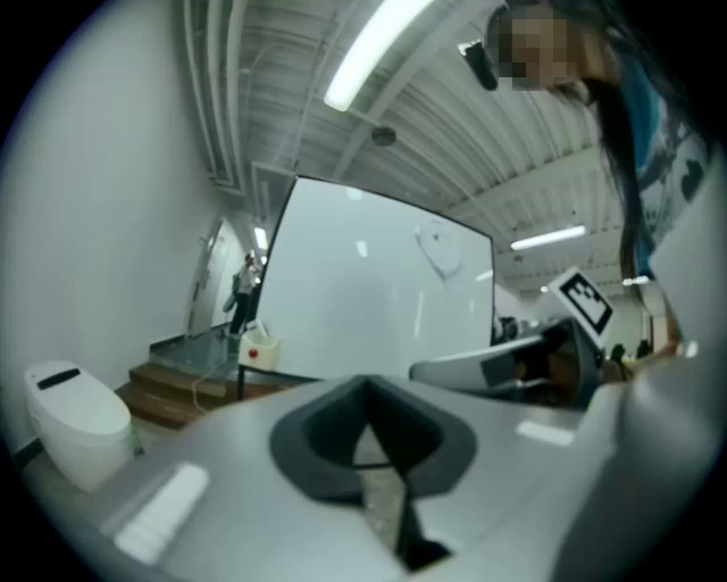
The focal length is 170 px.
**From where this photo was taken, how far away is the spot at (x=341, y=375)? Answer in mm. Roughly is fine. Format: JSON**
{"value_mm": 629}

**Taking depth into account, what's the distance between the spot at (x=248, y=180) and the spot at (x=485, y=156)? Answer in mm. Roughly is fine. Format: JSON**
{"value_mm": 2983}

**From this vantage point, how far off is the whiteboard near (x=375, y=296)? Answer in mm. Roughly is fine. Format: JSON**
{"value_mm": 707}

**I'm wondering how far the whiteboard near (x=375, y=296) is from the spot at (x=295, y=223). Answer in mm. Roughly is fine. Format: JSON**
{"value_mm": 464}

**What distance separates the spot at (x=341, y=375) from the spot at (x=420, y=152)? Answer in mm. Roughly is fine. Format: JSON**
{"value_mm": 2010}

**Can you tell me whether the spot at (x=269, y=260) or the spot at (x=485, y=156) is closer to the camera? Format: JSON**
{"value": "spot at (x=269, y=260)"}

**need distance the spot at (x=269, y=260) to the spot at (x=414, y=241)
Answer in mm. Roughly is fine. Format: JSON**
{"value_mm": 649}

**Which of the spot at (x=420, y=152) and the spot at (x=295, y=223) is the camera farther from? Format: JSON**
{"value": "spot at (x=420, y=152)"}

